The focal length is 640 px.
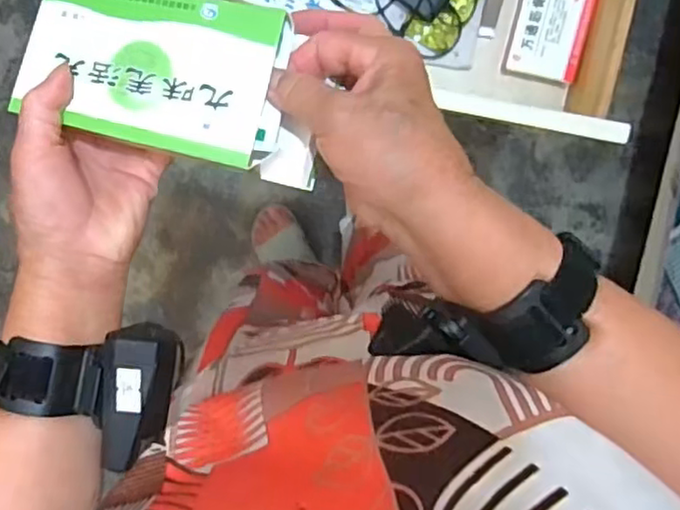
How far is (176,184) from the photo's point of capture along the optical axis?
1.200 metres

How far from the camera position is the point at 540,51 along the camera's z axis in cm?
70.1

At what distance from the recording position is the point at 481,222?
293mm

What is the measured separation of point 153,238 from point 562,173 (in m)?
0.803

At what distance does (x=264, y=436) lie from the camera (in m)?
0.296

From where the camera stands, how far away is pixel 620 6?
0.644 meters

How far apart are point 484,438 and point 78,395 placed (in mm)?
202

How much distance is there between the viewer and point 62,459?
321 millimetres

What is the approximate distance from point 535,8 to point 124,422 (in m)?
0.595

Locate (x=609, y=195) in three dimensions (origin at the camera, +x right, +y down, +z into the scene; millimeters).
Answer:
(507, -127, 1321)

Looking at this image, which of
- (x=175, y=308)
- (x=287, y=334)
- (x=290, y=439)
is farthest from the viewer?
(x=175, y=308)

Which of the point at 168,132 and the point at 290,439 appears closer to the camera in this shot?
the point at 290,439

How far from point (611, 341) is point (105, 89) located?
274 millimetres

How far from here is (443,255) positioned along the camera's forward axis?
303mm

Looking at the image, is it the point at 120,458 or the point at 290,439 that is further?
the point at 120,458

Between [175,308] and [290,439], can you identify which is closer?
[290,439]

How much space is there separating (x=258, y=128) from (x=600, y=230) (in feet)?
3.763

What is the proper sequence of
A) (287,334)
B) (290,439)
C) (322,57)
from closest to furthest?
(290,439) < (322,57) < (287,334)

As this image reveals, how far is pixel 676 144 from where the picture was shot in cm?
106.5

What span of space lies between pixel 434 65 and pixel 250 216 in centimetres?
61.0

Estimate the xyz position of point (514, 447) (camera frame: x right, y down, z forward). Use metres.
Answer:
(0.057, 0.063, 0.246)

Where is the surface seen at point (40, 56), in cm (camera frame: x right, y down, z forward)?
(-17.0, -11.2, 33.0)

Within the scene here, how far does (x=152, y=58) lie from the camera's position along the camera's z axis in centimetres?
32.5
